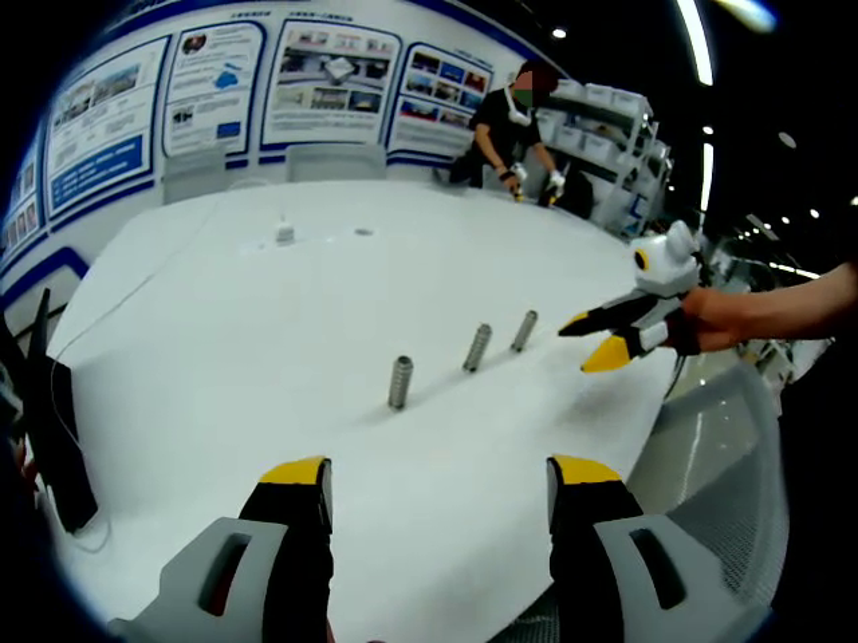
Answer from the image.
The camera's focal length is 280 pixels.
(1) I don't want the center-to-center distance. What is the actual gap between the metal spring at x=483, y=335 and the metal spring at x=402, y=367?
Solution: 0.083 meters
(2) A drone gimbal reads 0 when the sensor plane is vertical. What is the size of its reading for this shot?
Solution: 36 degrees
